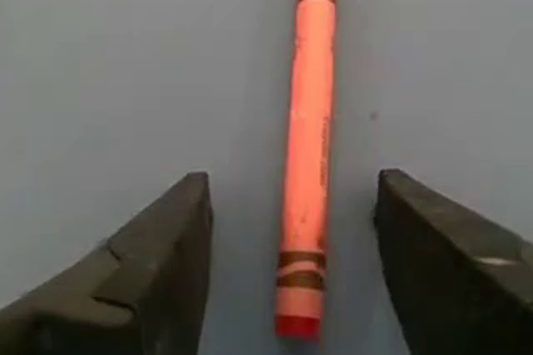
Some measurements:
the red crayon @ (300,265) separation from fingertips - 0.017 metres
